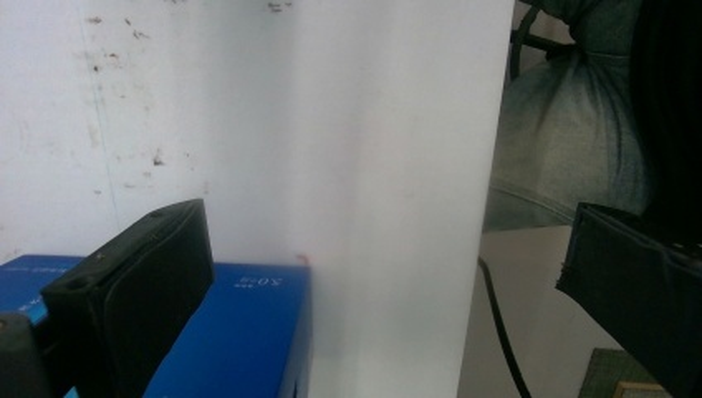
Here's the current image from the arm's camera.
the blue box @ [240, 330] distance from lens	0.221m
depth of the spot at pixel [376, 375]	0.335m
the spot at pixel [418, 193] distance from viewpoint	0.281m
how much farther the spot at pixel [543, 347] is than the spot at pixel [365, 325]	0.795m
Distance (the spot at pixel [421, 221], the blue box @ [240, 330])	0.155m
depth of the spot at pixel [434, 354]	0.327m
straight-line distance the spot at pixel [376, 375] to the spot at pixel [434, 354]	0.058m
